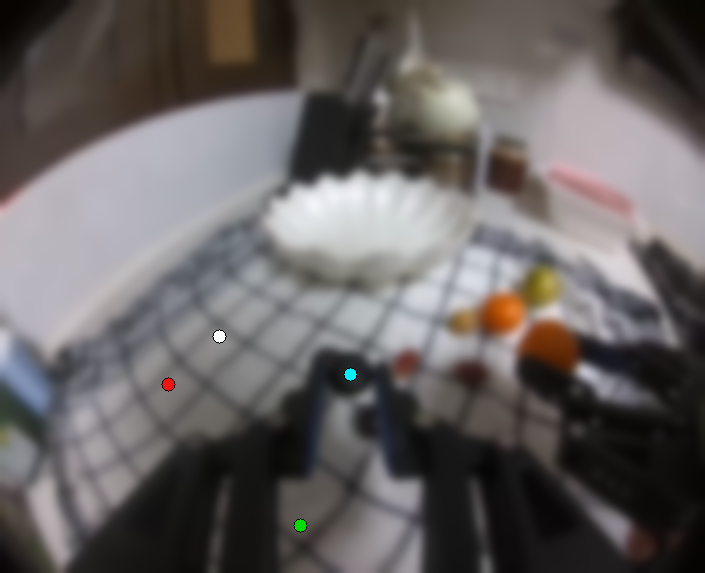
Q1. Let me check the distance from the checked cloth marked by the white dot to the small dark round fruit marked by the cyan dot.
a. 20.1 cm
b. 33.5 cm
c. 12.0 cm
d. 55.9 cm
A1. a. 20.1 cm

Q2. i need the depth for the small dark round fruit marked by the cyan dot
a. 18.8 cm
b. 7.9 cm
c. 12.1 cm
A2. c. 12.1 cm

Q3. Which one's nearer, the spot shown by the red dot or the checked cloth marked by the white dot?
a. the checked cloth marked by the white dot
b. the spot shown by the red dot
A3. b. the spot shown by the red dot

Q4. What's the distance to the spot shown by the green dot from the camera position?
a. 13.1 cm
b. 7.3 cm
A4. a. 13.1 cm

